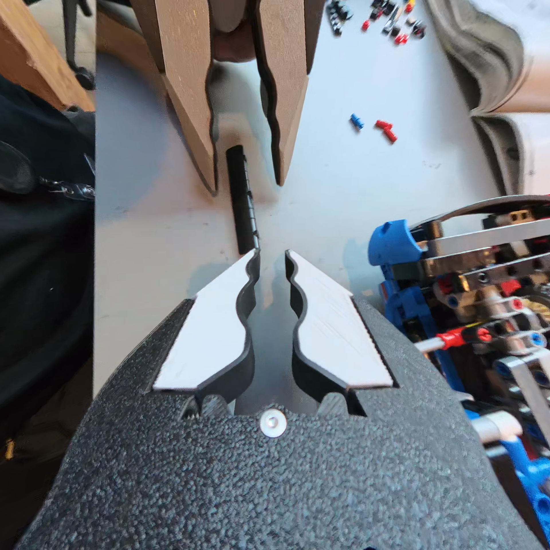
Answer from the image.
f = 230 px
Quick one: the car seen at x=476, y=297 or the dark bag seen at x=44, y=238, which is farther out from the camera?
It would be the dark bag.

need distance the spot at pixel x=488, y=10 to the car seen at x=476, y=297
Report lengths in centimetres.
Roughly 29.6 cm in a straight line.

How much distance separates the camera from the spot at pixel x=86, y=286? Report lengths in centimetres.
That's 17.4 cm.

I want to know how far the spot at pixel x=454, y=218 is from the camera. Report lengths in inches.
7.7 in.

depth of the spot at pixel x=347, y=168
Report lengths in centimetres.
The camera is 19.7 cm from the spot at pixel x=347, y=168.

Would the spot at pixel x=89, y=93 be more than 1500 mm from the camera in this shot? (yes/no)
No.

